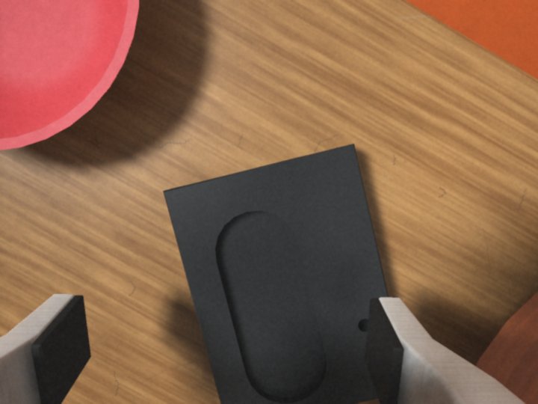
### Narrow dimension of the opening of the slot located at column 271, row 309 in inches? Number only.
1.1

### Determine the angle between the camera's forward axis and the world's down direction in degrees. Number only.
6

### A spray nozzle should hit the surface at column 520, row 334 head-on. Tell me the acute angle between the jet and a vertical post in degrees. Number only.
28

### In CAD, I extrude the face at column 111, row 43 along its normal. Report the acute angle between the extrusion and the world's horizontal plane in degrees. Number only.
41

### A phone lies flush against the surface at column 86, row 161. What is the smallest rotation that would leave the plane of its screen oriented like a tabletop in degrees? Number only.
0

